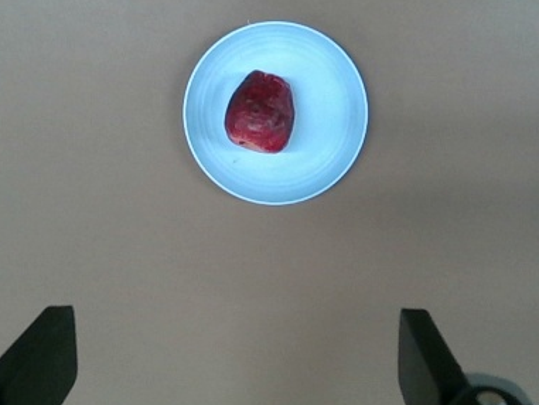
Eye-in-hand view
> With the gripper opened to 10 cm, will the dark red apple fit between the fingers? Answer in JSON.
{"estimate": true}
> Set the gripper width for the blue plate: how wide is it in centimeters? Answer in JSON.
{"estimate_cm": 19.8}
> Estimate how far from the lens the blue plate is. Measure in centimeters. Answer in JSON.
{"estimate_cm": 60.8}
